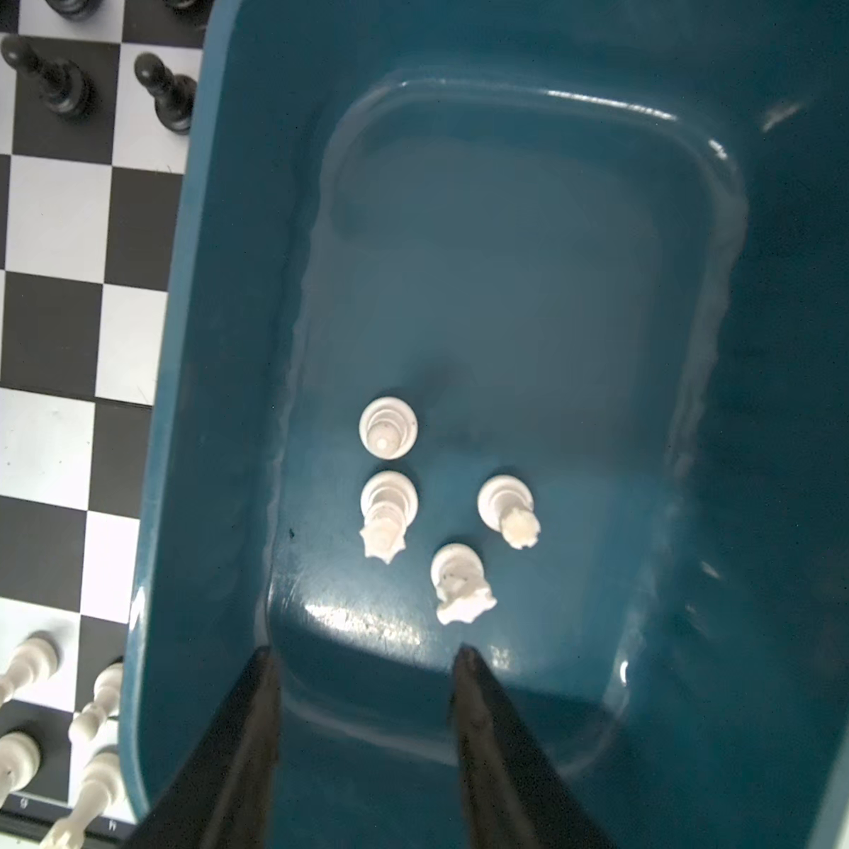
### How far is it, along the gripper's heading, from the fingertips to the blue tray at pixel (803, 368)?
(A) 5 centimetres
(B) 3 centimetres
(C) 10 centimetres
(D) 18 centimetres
A

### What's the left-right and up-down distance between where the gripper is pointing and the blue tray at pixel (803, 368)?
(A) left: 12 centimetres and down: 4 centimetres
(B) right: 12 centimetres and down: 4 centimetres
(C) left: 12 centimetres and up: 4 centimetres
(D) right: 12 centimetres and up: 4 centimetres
D

